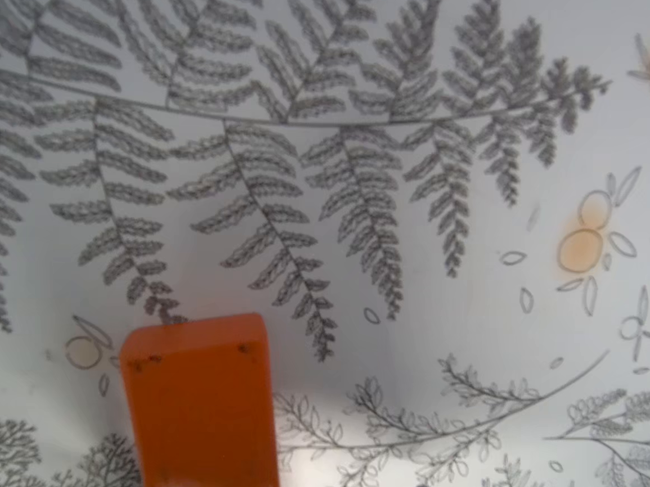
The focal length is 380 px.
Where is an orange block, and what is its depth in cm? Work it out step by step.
Pixel: (196, 369)
Edges: (142, 468), (275, 450)
Apparent size = sqrt((275 - 142)^2 + (468 - 450)^2) = 134 px
Real size ≈ 2.8 cm
Depth = focal length * real size / apparent size = 380 * 2.8 / 134 = 7.9 cm
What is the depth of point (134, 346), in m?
0.077
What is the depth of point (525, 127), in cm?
8.9
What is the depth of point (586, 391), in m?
0.111
